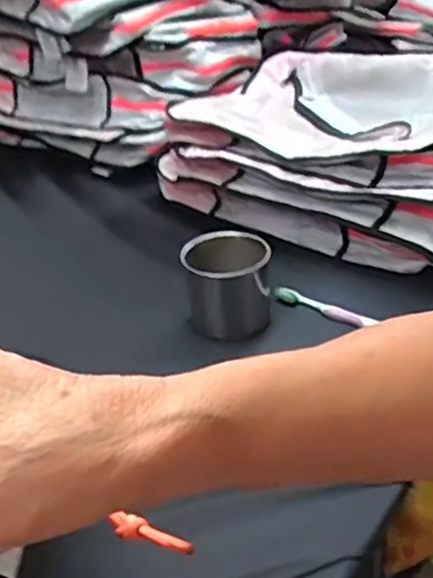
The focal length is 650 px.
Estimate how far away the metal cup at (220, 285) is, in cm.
77.4
